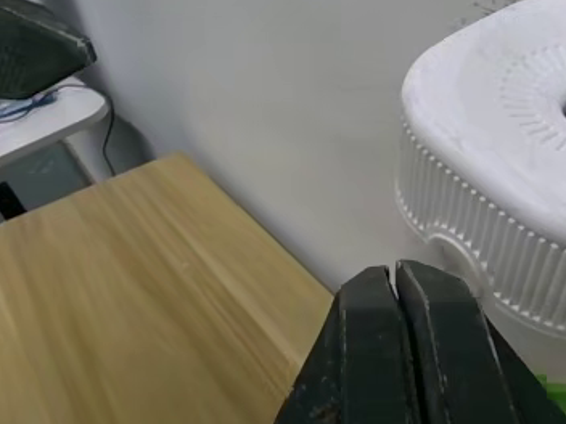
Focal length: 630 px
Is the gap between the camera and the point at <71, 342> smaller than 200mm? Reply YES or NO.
NO
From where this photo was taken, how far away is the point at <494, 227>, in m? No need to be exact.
Roughly 0.09m.
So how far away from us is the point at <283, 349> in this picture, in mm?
Maybe 407mm.
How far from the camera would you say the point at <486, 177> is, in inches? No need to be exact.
Depth: 4in.
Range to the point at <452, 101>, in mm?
The point at <452, 101> sits about 100mm away.
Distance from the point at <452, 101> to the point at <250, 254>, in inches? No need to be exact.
roughly 16in
